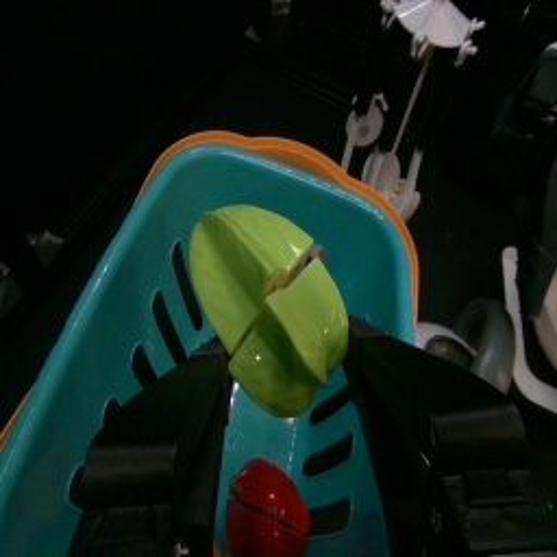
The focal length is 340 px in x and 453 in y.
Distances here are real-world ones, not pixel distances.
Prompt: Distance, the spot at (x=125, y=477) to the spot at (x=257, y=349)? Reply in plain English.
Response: As the crow flies, the spot at (x=125, y=477) to the spot at (x=257, y=349) is 5.0cm.

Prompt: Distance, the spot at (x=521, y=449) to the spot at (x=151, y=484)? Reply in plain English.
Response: As the crow flies, the spot at (x=521, y=449) to the spot at (x=151, y=484) is 7.7cm.

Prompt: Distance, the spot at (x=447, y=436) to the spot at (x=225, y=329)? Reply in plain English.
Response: As the crow flies, the spot at (x=447, y=436) to the spot at (x=225, y=329) is 6.9cm.

